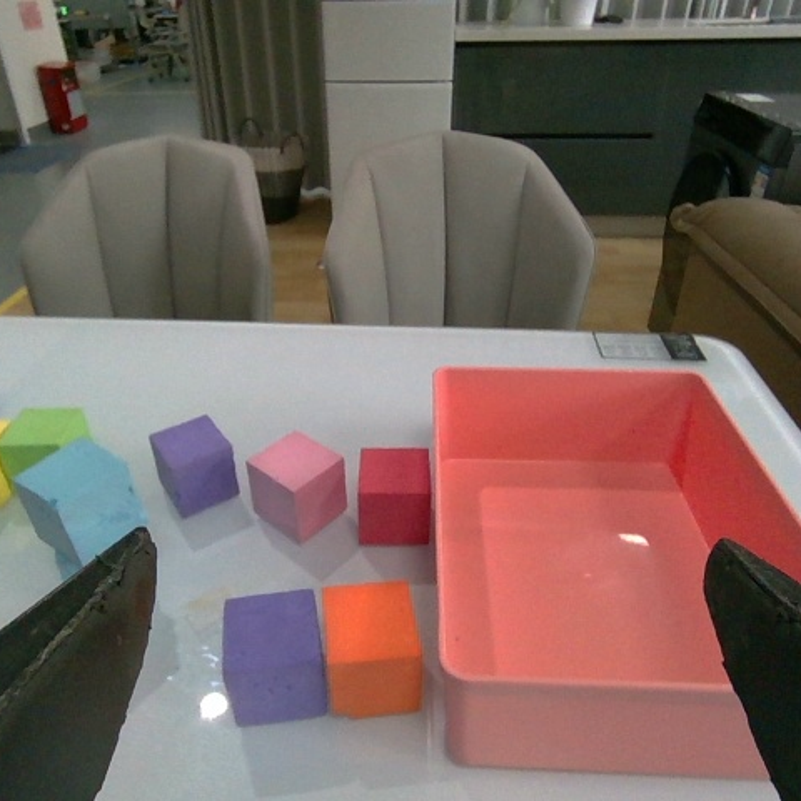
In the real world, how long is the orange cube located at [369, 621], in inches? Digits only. 3.3
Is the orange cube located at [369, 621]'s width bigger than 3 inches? No
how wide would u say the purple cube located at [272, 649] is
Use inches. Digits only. 2.4
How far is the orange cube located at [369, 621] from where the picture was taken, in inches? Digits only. 16.9
